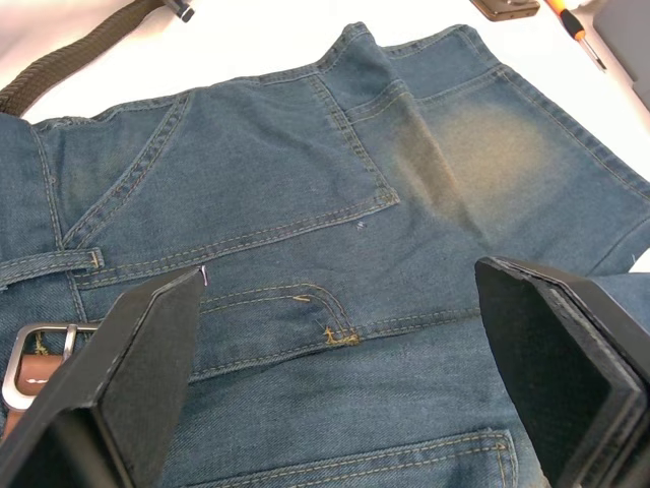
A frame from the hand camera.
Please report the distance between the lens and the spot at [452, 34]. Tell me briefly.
Its depth is about 399 mm.
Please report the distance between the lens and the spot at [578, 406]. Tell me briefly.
Roughly 64 mm.
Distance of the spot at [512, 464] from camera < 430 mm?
yes
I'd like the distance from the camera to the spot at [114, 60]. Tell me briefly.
324 mm.
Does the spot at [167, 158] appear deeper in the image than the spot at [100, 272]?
yes
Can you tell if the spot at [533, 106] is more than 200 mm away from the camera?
yes
